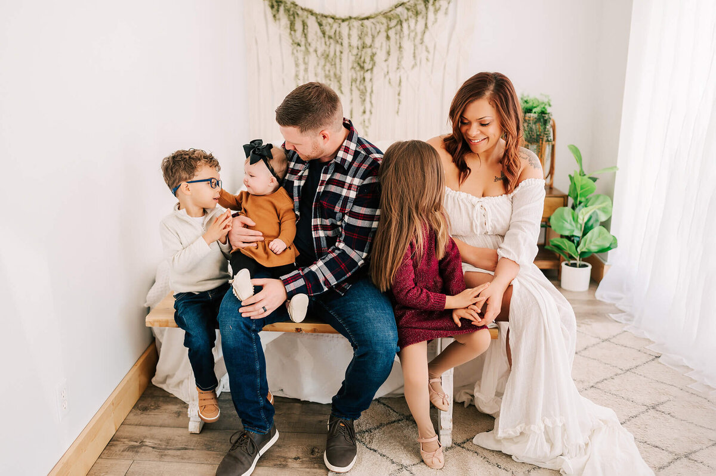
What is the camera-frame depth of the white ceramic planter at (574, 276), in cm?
295.9
